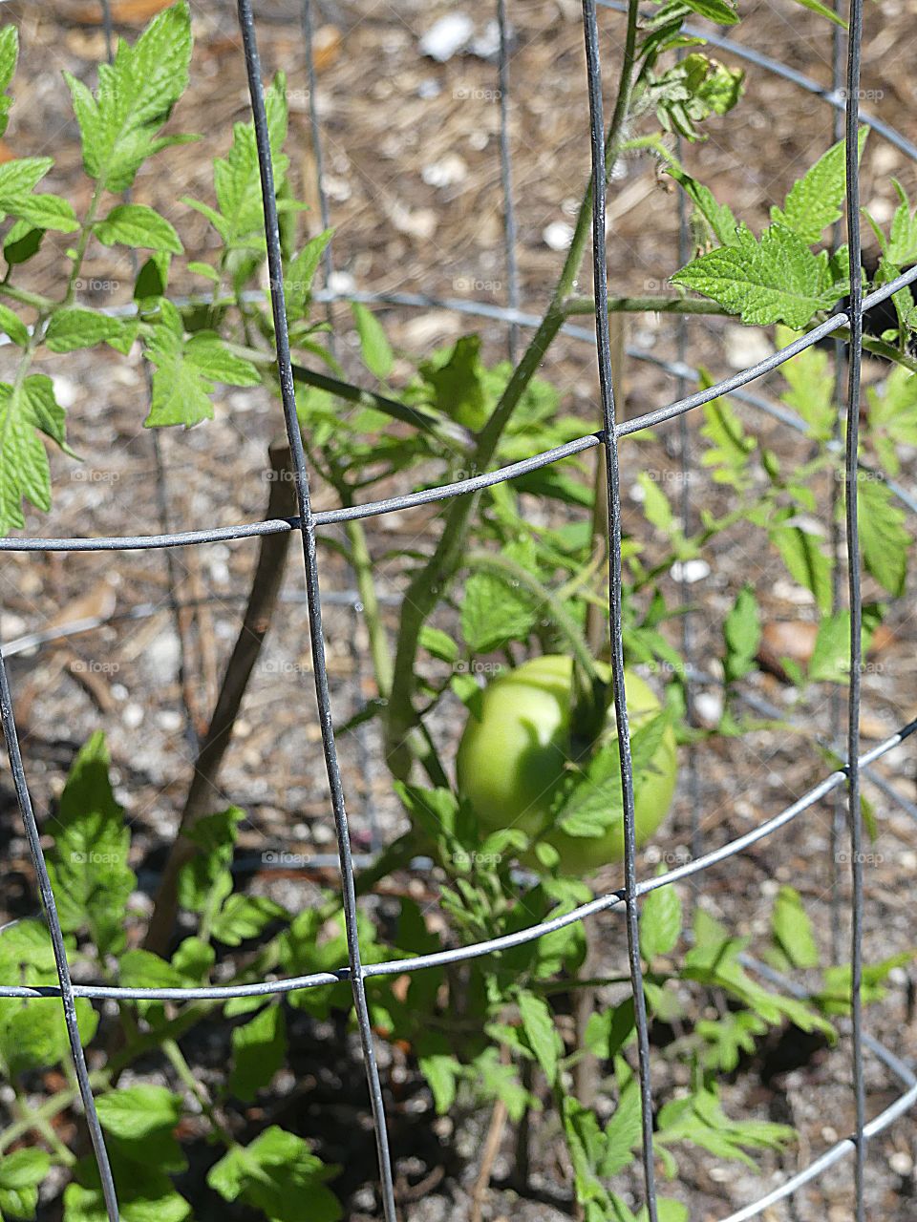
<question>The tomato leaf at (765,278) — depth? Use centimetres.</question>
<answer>60.2</answer>
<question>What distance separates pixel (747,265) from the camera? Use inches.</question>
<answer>23.6</answer>
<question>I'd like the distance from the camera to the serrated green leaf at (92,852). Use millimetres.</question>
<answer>780</answer>
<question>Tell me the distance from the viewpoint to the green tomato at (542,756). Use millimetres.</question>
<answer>732</answer>
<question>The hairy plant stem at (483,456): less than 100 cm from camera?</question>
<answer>yes</answer>
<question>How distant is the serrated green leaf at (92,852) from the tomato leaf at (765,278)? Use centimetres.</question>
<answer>33.0</answer>
